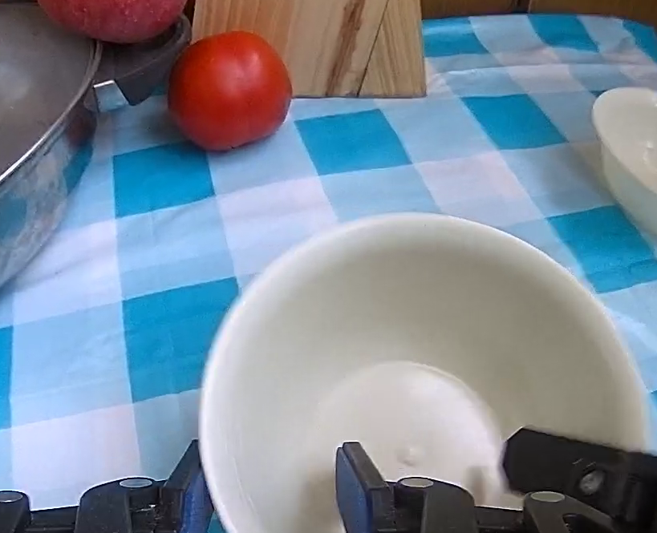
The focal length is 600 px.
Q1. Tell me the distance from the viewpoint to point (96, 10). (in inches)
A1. 9.7 in

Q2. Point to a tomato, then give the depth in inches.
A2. (230, 89), 12.0 in

